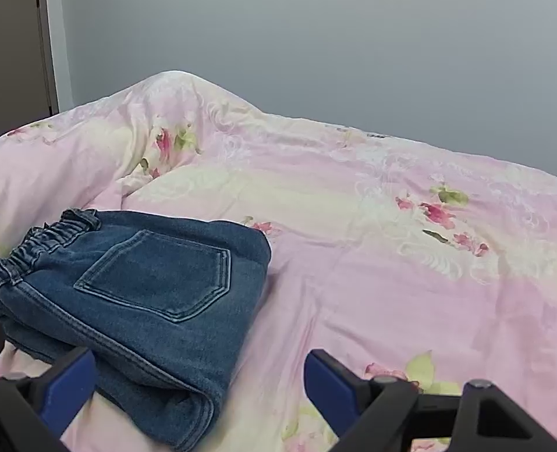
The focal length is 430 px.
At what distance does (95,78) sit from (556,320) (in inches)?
121.01

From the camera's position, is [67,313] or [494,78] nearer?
[67,313]

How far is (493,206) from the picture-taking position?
2.399 ft

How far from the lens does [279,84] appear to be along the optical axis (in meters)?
2.132

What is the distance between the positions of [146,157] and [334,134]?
17.20 inches

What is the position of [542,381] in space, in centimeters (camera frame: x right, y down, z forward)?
(27.8, 15.0, 36.3)

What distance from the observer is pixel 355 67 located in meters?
1.912

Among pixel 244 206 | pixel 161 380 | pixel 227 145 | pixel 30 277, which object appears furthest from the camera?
pixel 227 145

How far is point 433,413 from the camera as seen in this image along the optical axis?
0.084 meters

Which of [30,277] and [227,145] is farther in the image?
[227,145]

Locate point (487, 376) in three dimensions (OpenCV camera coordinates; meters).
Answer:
(0.217, 0.145, 0.383)

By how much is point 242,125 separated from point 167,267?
24.42 inches

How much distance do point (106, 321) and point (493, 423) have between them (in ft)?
1.159

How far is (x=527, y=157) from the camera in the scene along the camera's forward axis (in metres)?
1.718

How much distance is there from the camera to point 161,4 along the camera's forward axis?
2254 mm

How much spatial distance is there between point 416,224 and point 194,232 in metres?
0.357

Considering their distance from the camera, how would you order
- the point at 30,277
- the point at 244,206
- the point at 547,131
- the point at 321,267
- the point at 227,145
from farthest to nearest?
1. the point at 547,131
2. the point at 227,145
3. the point at 244,206
4. the point at 321,267
5. the point at 30,277

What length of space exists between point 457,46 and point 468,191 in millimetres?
1207

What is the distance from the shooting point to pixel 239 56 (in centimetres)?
216.2

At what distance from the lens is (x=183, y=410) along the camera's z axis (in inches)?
13.19

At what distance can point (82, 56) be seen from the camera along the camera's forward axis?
276.8cm

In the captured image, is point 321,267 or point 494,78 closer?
point 321,267

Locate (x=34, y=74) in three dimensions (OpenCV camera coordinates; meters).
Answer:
(-1.758, -1.169, 2.701)
